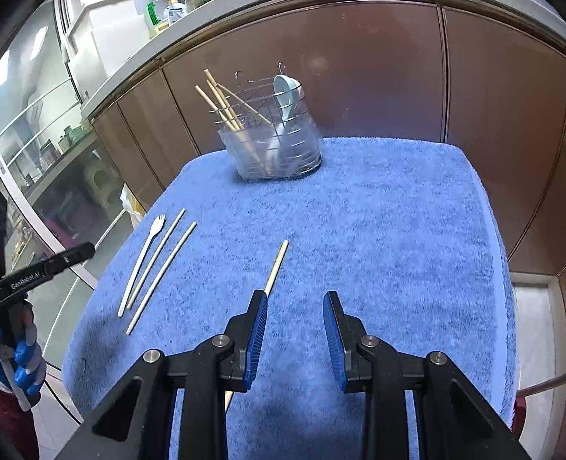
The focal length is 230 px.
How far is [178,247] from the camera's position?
0.306m

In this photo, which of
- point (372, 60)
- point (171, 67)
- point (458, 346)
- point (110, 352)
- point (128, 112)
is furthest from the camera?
point (128, 112)

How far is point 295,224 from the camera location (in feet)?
0.908

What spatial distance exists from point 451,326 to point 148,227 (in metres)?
0.464

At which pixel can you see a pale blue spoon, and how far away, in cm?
[285, 91], 25.5 cm

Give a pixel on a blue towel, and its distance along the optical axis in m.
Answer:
(383, 222), 0.241 m

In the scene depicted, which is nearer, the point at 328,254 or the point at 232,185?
the point at 328,254

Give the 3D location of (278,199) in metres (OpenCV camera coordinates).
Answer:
(-0.007, -0.043, 0.320)

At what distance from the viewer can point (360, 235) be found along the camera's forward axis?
237mm

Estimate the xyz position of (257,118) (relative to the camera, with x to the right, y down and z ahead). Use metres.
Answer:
(-0.036, -0.155, 0.293)

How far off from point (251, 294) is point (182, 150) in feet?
1.674

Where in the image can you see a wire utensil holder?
[274, 143]

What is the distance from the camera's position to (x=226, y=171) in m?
0.431

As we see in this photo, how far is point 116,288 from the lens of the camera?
292mm

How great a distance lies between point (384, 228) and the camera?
235 millimetres

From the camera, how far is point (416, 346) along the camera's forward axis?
0.475 ft

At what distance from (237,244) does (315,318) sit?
13.6cm

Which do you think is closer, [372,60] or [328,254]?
[328,254]

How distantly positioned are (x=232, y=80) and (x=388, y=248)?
40.9cm

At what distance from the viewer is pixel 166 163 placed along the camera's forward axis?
0.636 m
